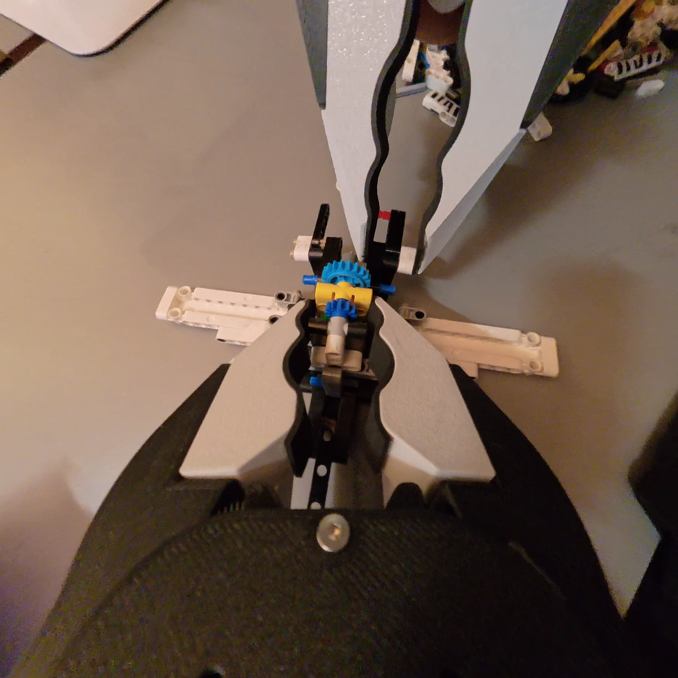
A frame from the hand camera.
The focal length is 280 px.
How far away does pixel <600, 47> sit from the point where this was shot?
21.3 centimeters.
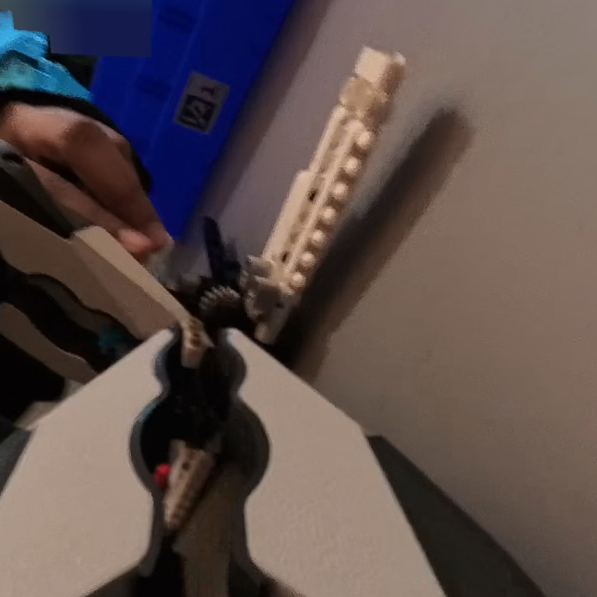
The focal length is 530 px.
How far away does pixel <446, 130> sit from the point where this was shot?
17.2 centimeters.
